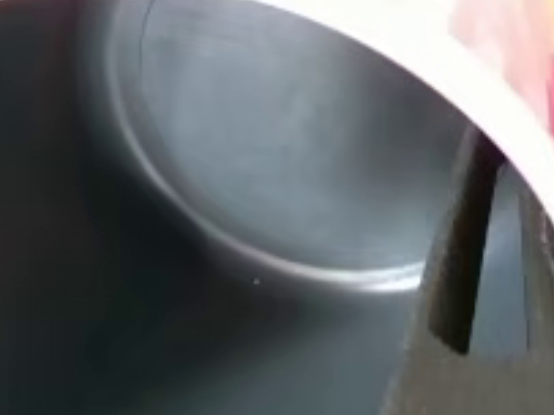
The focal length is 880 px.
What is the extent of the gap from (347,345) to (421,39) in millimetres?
65

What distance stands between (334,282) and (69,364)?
3.4cm

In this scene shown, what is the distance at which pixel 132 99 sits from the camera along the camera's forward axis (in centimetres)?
12.2

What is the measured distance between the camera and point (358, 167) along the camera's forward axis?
0.118 meters

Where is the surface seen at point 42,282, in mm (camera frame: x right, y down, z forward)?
(-27, 8, 116)

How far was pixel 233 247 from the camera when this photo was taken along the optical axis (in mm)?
129

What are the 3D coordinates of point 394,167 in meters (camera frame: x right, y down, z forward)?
(0.015, -0.005, 0.116)

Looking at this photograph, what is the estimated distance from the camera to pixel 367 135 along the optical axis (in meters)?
0.115

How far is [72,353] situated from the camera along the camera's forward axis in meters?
0.116

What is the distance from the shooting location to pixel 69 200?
12.0 cm

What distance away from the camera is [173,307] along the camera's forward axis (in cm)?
12.4

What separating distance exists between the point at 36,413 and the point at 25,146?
3.1 cm

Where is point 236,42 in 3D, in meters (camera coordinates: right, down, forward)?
(-0.005, -0.021, 0.114)

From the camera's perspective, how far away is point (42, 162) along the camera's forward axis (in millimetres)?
117

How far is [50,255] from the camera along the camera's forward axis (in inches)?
4.62
